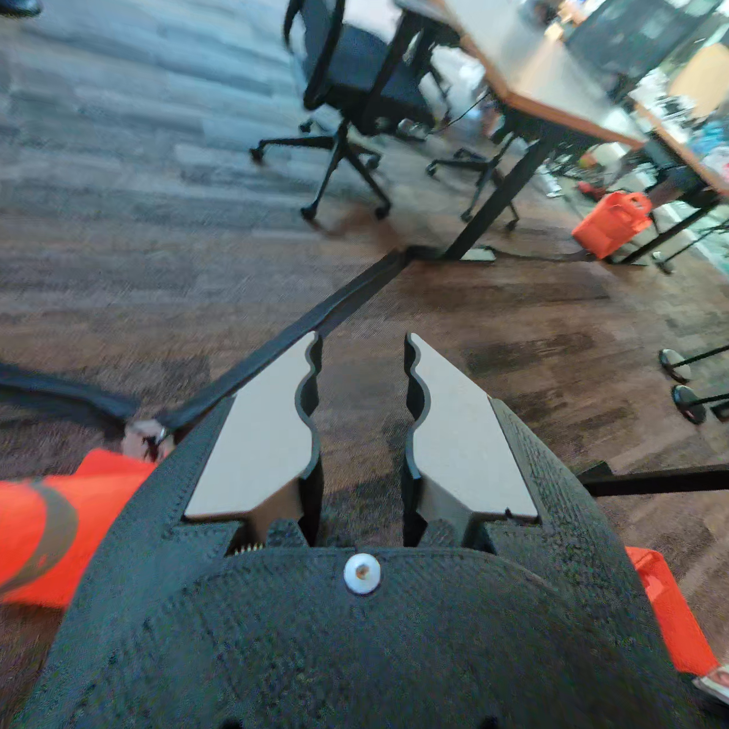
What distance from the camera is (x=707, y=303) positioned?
8.985 ft

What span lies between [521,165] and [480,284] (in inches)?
21.89

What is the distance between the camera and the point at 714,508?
153.7cm

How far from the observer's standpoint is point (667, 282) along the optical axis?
8.535ft

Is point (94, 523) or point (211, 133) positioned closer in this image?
point (94, 523)

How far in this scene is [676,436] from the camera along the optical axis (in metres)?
1.693

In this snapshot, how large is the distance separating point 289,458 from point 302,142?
164.5cm

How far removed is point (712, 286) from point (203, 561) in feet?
15.033

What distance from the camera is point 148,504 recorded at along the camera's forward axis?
64mm

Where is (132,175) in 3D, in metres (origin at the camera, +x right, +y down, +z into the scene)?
(-0.863, -0.701, 1.137)

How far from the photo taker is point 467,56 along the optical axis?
2941 mm

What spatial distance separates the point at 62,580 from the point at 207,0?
2921 mm

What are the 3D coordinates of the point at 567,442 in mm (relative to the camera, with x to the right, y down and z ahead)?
(902, 349, 1362)

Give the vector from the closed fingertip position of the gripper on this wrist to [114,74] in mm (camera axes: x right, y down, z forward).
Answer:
(-1078, -1235, 1166)

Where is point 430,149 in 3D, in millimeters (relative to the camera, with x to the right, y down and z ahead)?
(445, -1455, 2066)

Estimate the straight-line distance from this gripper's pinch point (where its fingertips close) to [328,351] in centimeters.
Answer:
98.1

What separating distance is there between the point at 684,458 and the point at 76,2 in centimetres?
375.5

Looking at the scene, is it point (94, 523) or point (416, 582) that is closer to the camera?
point (416, 582)

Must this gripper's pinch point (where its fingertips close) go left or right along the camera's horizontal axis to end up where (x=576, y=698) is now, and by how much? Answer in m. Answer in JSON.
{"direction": "right", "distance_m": 0.027}

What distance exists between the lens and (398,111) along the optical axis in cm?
110.9

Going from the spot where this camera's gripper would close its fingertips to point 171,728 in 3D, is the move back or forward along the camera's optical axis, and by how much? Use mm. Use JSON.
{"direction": "back", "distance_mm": 116}

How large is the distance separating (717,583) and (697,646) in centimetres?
77.6

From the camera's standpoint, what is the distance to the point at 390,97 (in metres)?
1.058

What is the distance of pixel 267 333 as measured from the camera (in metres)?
1.065

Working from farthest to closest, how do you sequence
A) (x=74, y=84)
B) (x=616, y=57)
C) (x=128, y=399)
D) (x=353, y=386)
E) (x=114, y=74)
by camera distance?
(x=616, y=57) > (x=114, y=74) > (x=74, y=84) > (x=353, y=386) > (x=128, y=399)

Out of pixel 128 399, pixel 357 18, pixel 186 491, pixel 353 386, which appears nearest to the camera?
pixel 186 491
